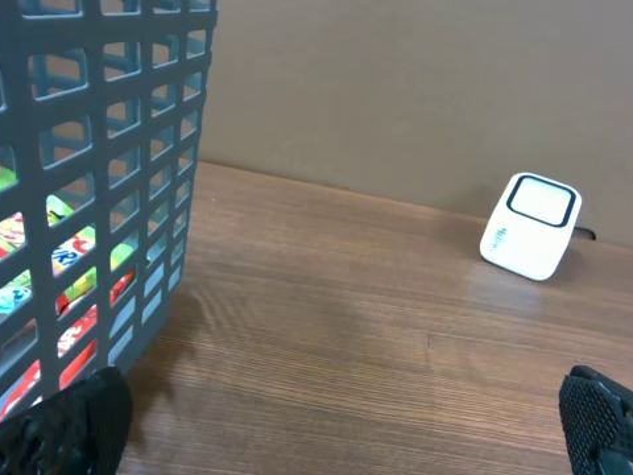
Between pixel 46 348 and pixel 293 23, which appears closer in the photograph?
pixel 46 348

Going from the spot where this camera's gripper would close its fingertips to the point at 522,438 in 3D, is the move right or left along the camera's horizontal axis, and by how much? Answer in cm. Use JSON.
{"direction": "right", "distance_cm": 14.2}

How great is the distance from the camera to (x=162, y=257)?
0.301 m

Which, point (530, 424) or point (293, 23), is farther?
point (293, 23)

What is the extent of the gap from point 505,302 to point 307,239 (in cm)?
22.7

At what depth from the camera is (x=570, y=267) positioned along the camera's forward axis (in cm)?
52.5

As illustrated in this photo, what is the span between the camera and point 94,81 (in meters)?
0.165

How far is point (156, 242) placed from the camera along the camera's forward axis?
0.298 meters

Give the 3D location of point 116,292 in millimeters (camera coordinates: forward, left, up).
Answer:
(255, 114, -31)

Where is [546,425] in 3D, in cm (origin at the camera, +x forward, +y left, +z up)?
(30.7, -17.4, -14.2)

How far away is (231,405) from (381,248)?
0.266 meters

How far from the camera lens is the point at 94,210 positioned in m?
0.193

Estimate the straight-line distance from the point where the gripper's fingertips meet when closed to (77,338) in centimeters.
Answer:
17.5

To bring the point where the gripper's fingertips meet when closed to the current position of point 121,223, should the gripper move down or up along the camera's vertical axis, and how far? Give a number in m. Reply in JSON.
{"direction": "up", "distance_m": 0.041}

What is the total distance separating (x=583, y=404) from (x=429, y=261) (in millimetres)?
413

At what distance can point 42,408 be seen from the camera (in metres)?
0.076

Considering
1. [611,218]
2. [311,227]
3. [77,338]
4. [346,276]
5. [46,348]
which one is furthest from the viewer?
[611,218]

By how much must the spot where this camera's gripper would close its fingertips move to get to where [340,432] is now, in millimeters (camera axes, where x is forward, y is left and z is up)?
(189, -10, -96)

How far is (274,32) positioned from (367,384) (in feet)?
1.441

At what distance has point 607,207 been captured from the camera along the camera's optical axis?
58.3 cm

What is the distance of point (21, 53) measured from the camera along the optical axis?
12.8cm

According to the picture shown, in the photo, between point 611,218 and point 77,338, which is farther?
point 611,218

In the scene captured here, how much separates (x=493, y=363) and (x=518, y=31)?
1.287 ft

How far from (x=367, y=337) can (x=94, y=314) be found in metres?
0.214

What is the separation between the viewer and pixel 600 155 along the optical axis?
54.7cm

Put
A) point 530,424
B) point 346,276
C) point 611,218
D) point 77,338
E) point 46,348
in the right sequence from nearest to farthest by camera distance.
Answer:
1. point 46,348
2. point 77,338
3. point 530,424
4. point 346,276
5. point 611,218

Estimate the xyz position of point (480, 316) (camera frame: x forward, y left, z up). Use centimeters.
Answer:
(41.4, -16.4, -7.8)
